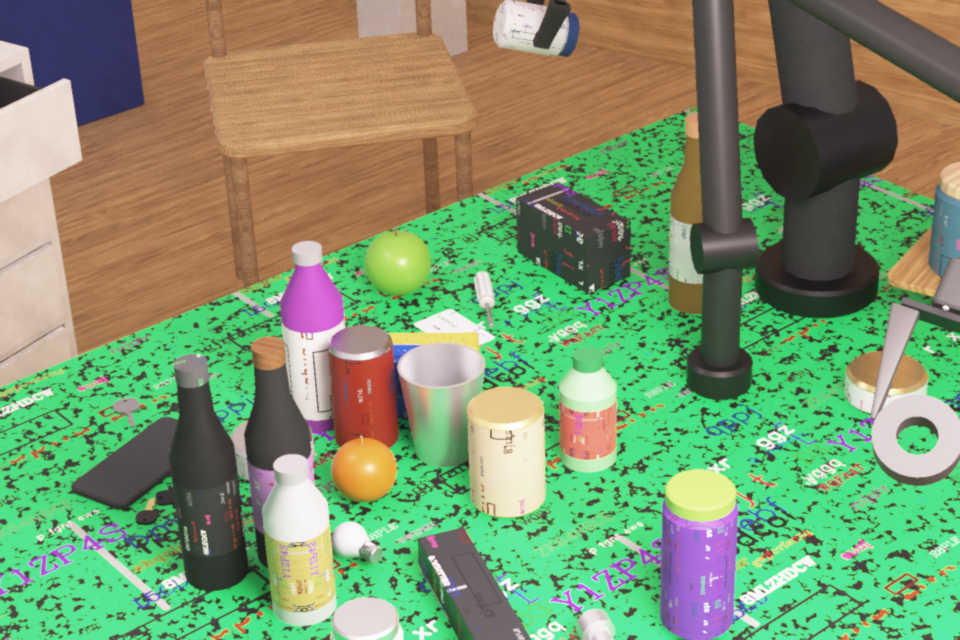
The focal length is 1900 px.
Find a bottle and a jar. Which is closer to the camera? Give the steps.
Bottle: pixel (298, 546), depth ≈ 168.0 cm
Jar: pixel (525, 26), depth ≈ 250.6 cm
Depths: 168.0 < 250.6
Closer: bottle
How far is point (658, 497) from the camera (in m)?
1.878
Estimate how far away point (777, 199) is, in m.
2.431
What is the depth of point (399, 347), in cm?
200.7
